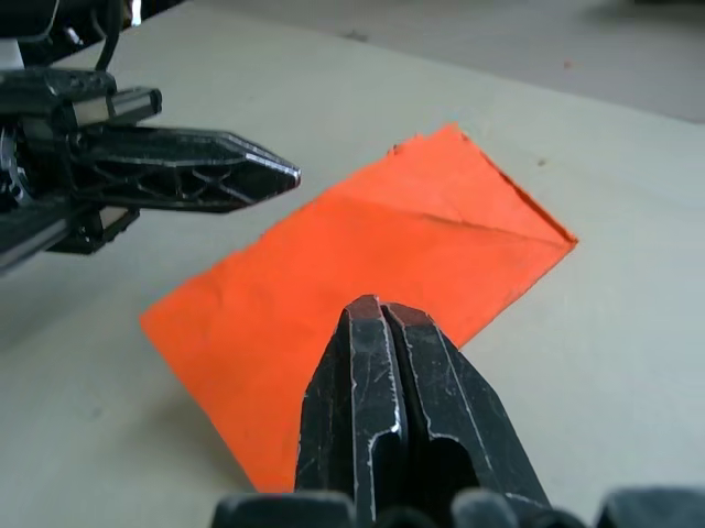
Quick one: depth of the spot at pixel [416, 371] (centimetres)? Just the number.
6.8
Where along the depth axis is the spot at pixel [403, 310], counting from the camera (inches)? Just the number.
3.4
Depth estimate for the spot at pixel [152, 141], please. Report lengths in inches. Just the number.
5.4
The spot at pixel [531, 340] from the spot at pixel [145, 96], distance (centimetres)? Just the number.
17.4
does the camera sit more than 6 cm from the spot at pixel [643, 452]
Yep
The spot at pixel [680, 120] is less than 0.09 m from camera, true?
Nope
